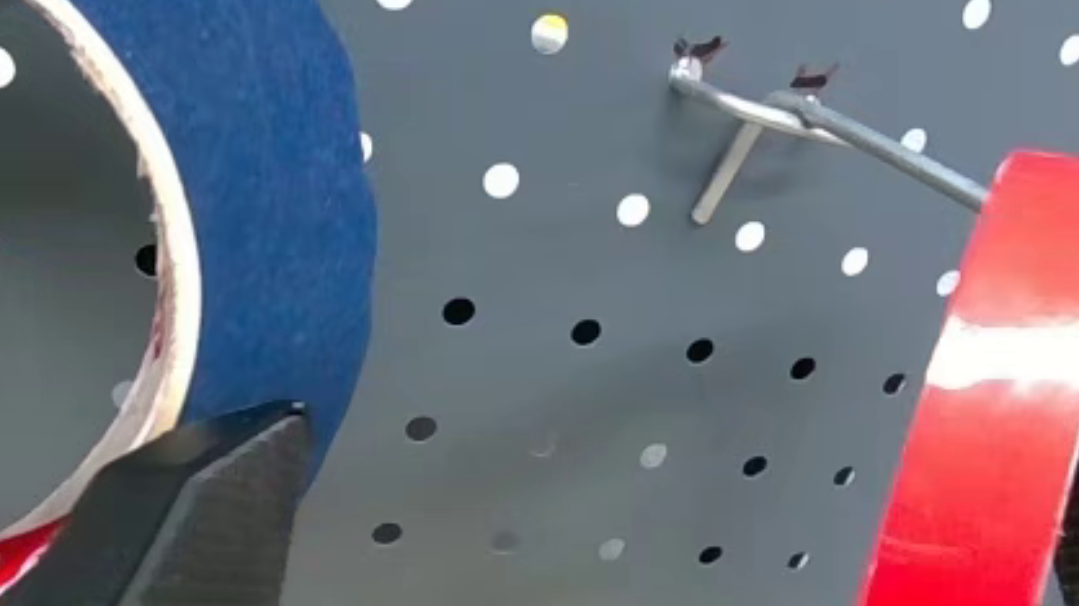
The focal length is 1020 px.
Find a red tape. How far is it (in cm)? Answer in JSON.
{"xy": [971, 524], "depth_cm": 8.6}
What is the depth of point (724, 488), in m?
0.205
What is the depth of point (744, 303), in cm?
18.2
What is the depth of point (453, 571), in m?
0.194
